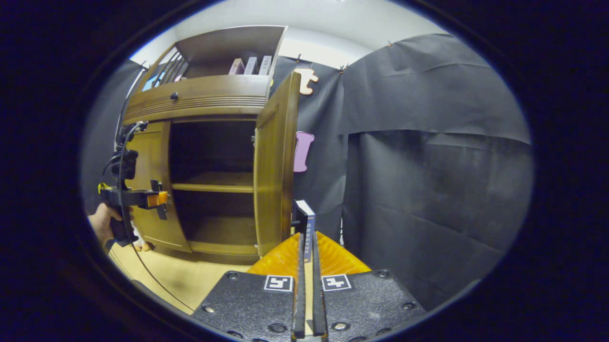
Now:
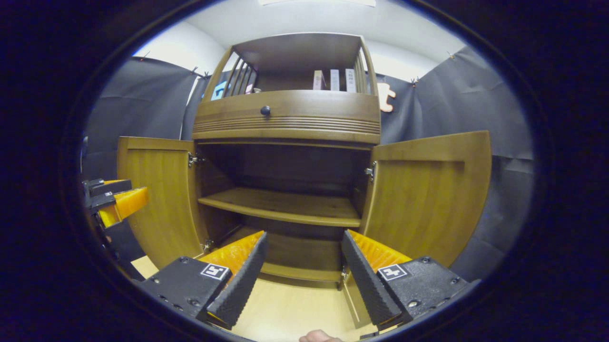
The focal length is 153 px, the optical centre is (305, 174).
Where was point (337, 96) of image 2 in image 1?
[235, 78]
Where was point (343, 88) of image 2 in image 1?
[256, 72]
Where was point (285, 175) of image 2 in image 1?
[199, 156]
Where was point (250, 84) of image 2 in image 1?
[180, 74]
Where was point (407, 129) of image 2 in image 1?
[325, 110]
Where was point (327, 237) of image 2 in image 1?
[246, 215]
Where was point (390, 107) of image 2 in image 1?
[310, 90]
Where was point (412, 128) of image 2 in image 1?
[331, 109]
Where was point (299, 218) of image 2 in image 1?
[199, 187]
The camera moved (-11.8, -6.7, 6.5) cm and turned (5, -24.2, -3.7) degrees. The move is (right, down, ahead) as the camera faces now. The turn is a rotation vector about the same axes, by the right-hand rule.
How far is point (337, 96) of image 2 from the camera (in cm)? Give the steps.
Match in image 1: (235, 78)
Lens distortion: too large to triangulate
Depth by eye: about 34.2 cm
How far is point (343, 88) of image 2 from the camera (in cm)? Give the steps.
Match in image 1: (256, 72)
Lens distortion: too large to triangulate
Depth by eye: about 61.9 cm
